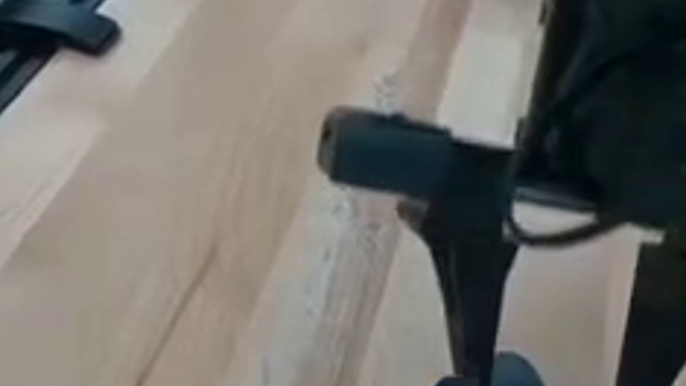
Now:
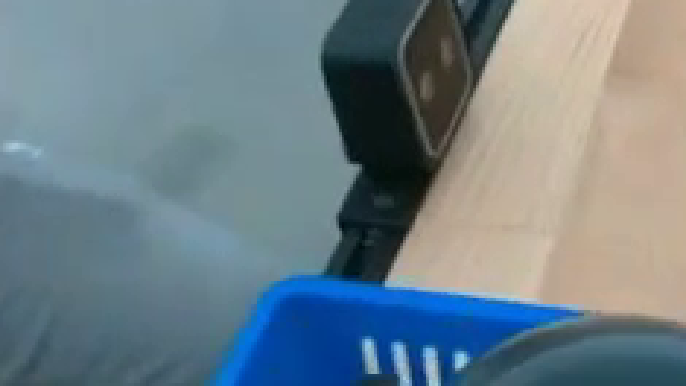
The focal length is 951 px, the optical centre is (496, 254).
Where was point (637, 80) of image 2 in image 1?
[38, 264]
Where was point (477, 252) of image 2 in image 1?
out of view
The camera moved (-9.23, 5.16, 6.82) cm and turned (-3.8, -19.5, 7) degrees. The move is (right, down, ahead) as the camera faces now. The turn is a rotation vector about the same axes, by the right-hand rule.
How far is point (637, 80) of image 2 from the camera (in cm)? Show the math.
Same point in image 1: (38, 264)
Lens distortion: small
Corrected for the turn = (38, 264) rotated by (3.8, 19.5, -7) degrees = (392, 234)
Disparity in x = 392 − 637 = -245 px
Pixels from centre = 392 − 496 = -104 px
Depth = (focal length × move right − pixels from centre × move ahead) / disparity = (951 × (-9.23) − (-104) × 6.82) / (-245) = (-8777.73 − (-709.28)) / (-245) = -8068.45 / (-245) = 32.9 cm
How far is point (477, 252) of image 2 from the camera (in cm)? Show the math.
Same point in image 1: out of view, so can't triangulate
Depth by eye ≈ 27.7 cm
